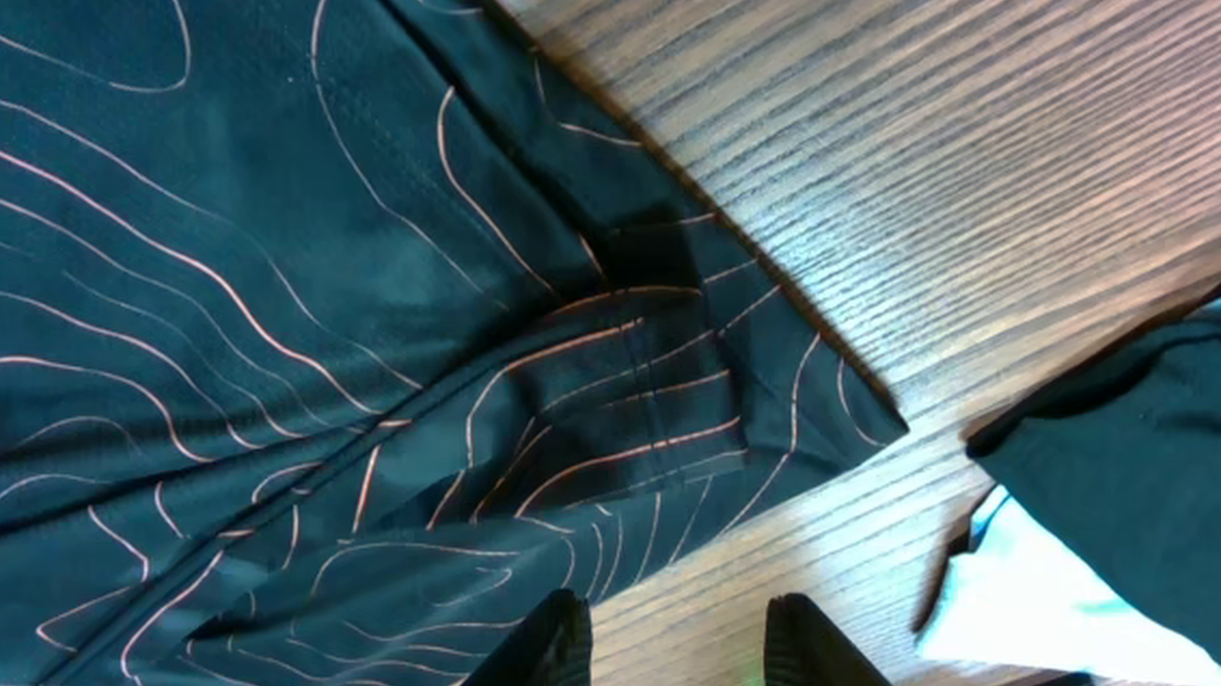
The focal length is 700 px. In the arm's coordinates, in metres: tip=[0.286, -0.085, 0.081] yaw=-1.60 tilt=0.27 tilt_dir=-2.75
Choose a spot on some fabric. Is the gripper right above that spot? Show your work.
Fabric: pixel (410, 372)
Going straight down, the gripper lands at: (637, 307)
Error right in the picture ≈ -0.054 m
Error up in the picture ≈ -0.017 m
Picture right, in the arm's axes = (cos(yaw), sin(yaw)) = (cos(-1.60), sin(-1.60)) = (-0.029, -1.000)
Picture up, in the arm's axes = (-sin(yaw), cos(yaw)) = (1.000, -0.029)
Move = error right × picture right + error up × picture up = -0.054 × (-0.029, -1.000) + (-0.017) × (1.000, -0.029) = (-0.015, 0.054) m
New position = tip + move = (0.286, -0.085) + (-0.015, 0.054) = (0.271, -0.031) m
Length of the move = √((-0.015)² + 0.054²) = 0.056 m
Lined up (within 0.02 m)? 0.056 ≥ 0.02, so no
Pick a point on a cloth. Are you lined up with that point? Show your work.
Cloth: pixel (1019, 587)
Going straight down, the gripper lands at: (637, 307)
Error right in the picture ≈ 0.129 m
Error up in the picture ≈ -0.123 m
Picture right, in the arm's axes = (cos(yaw), sin(yaw)) = (cos(-1.60), sin(-1.60)) = (-0.029, -1.000)
Picture up, in the arm's axes = (-sin(yaw), cos(yaw)) = (1.000, -0.029)
Move = error right × picture right + error up × picture up = 0.129 × (-0.029, -1.000) + (-0.123) × (1.000, -0.029) = (-0.127, -0.125) m
New position = tip + move = (0.286, -0.085) + (-0.127, -0.125) = (0.159, -0.210) m
Length of the move = √((-0.127)² + (-0.125)²) = 0.178 m
Lined up (within 0.02 m)? 0.178 ≥ 0.02, so no
